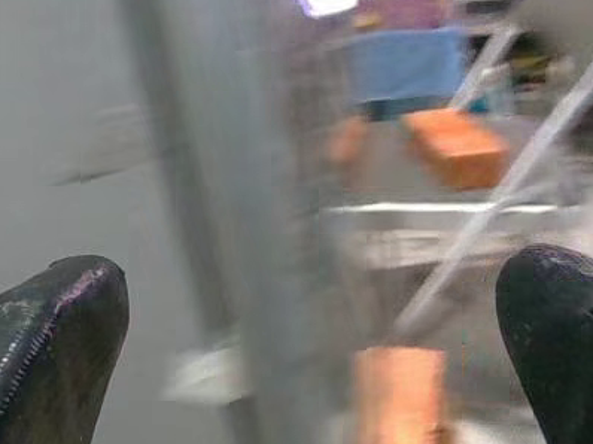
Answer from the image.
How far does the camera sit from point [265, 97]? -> 25 centimetres
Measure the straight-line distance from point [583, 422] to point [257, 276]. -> 21 centimetres
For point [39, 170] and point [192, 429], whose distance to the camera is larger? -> Point [192, 429]
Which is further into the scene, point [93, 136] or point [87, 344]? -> Point [93, 136]
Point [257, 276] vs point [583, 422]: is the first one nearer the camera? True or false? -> False
